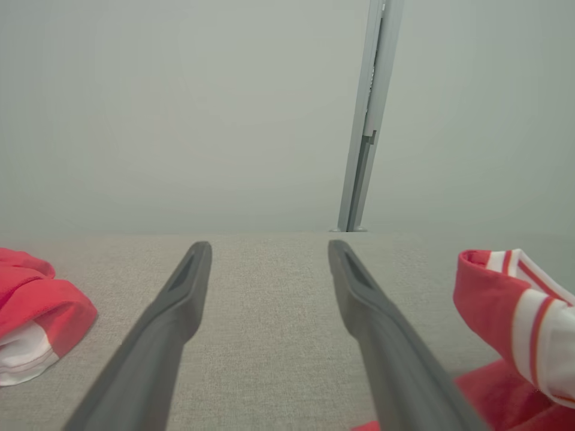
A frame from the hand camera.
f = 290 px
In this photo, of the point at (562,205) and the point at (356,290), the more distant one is the point at (562,205).
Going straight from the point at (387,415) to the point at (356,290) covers 0.029 m.
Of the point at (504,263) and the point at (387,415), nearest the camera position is the point at (387,415).
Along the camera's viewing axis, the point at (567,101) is 0.768 m out.
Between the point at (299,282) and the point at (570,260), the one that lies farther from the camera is the point at (570,260).
